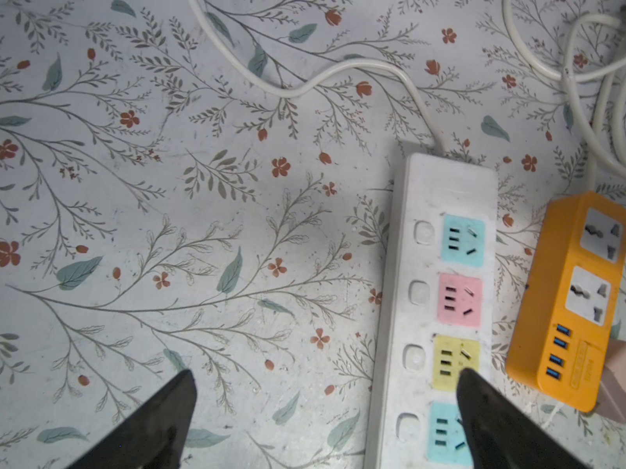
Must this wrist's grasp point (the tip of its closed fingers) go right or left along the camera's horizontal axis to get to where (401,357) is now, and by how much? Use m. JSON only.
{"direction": "right", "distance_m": 0.057}

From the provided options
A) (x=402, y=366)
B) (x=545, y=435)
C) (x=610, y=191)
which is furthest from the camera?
(x=610, y=191)

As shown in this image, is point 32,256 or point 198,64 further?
point 198,64

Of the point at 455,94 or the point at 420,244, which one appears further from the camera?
the point at 455,94

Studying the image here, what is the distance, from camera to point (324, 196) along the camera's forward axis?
226 millimetres

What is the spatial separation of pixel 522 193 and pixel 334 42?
221mm

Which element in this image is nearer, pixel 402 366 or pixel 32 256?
pixel 402 366

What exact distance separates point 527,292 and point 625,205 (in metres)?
0.14

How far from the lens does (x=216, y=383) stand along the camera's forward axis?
199mm

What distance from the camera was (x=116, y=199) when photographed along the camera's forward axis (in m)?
0.21

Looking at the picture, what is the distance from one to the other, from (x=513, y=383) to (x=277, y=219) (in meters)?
0.23

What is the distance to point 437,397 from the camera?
7.02 inches

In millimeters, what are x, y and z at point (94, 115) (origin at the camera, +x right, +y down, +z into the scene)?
(-177, -91, 222)

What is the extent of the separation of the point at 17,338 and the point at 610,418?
446 mm

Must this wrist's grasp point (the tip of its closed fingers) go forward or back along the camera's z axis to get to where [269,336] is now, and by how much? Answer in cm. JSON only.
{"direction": "forward", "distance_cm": 11.1}

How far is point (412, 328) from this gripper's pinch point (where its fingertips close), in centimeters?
11.2

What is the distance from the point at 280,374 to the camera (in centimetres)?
20.3

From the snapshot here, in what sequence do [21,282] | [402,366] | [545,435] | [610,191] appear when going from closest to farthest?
1. [545,435]
2. [402,366]
3. [21,282]
4. [610,191]

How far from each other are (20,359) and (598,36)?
1.941ft

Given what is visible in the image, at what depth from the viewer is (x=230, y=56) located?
0.23 metres

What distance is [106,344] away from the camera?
7.80 inches

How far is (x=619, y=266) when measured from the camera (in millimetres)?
201

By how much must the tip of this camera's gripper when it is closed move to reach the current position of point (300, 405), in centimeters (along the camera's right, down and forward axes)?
(-1.4, 7.1, 10.5)

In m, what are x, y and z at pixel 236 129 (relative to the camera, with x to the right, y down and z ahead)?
(-0.064, -0.084, 0.229)

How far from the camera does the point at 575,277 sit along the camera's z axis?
19.7 centimetres

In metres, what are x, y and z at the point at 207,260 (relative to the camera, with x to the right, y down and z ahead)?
(-0.083, 0.019, 0.211)

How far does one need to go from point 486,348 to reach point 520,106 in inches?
8.75
